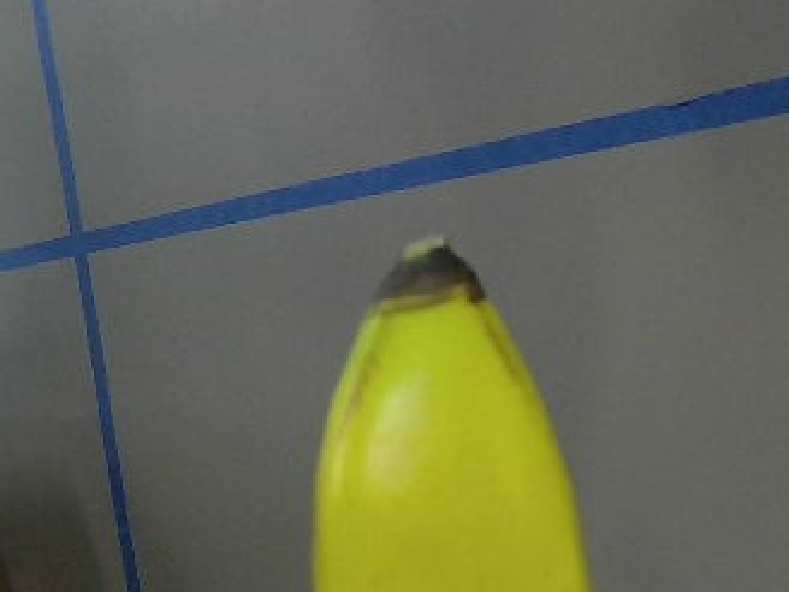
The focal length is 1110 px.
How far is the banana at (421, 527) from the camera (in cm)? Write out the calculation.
Real size ≈ 3.4 cm
Edge pixels: (316, 527), (578, 527)
Apparent size = 578 - 316 = 262 px
Distance from the camera = focal length * real size / apparent size = 1110 * 3.4 / 262 = 14.4 cm
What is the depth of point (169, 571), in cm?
50.6
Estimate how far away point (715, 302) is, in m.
0.328
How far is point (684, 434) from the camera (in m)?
0.339
